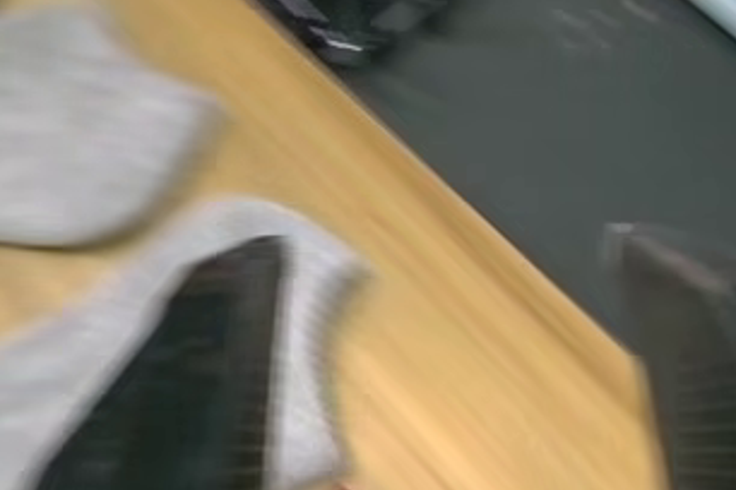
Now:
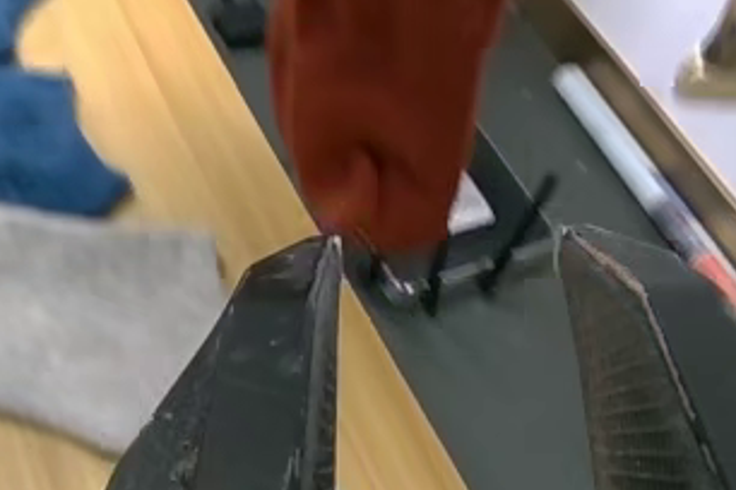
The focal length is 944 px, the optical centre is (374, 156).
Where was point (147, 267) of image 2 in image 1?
[31, 54]
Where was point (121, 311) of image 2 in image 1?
[17, 105]
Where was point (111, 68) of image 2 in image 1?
out of view
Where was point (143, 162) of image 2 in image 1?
out of view
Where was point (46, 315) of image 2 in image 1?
out of view
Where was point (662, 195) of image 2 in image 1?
out of view
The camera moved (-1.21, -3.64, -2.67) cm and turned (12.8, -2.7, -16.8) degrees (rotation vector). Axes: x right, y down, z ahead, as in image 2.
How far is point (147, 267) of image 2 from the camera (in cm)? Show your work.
Match in image 1: (31, 54)
Lens distortion: small
Corrected for the turn = (31, 54) rotated by (-12.8, 2.7, 16.8) degrees = (96, 176)
Shift in y = 176 - 267 = -91 px
Pixels from centre = 176 - 156 = 20 px
Depth = (focal length * move down - pixels from centre * move ahead) / shift = (944 * (-3.64) - 20 * (-2.67)) / (-91) = (-3436.16 - (-53.4)) / (-91) = -3382.76 / (-91) = 37.2 cm
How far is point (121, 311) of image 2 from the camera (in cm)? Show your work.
Match in image 1: (17, 105)
Lens distortion: small
Corrected for the turn = (17, 105) rotated by (-12.8, 2.7, 16.8) degrees = (65, 220)
Shift in y = 220 - 311 = -91 px
Pixels from centre = 220 - 156 = 64 px
Depth = (focal length * move down - pixels from centre * move ahead) / shift = (944 * (-3.64) - 64 * (-2.67)) / (-91) = (-3436.16 - (-170.88)) / (-91) = -3265.28 / (-91) = 35.9 cm
